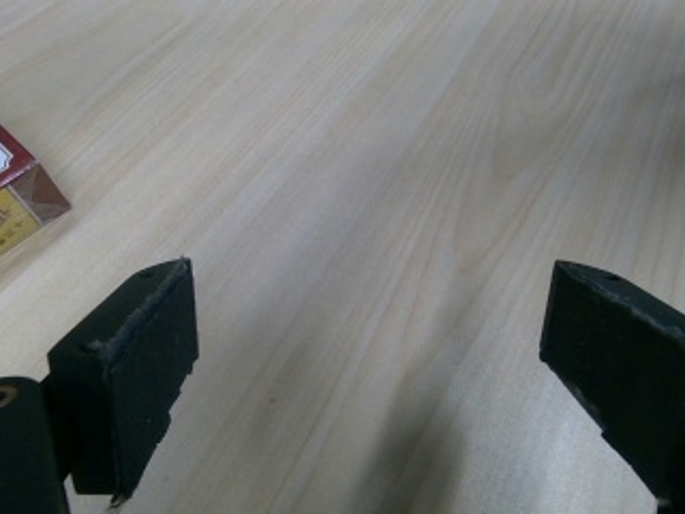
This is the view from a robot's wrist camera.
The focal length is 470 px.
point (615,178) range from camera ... 175 millimetres.
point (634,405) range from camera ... 73 millimetres.
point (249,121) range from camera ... 182 millimetres.
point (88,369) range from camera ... 60 millimetres.
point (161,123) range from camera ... 180 millimetres.
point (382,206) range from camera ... 164 millimetres.
